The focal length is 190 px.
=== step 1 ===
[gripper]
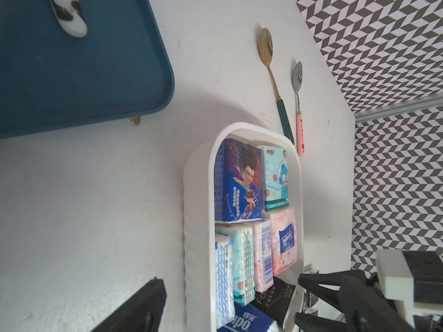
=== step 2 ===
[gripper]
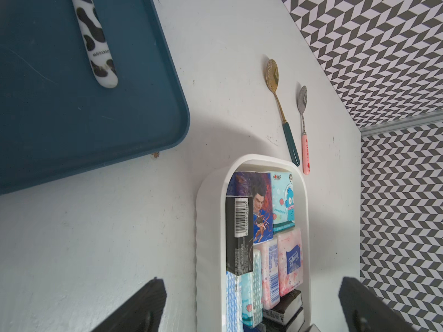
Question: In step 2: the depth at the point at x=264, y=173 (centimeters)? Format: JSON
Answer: {"value_cm": 23.0}

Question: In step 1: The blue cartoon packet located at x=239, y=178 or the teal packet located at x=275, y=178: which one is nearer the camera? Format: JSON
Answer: {"value": "blue cartoon packet"}

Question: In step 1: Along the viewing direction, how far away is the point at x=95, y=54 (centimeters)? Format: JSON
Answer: {"value_cm": 16.5}

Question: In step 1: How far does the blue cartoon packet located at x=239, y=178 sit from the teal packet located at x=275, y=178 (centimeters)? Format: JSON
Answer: {"value_cm": 6.7}

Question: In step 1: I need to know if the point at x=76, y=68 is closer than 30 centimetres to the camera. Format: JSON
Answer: {"value": true}

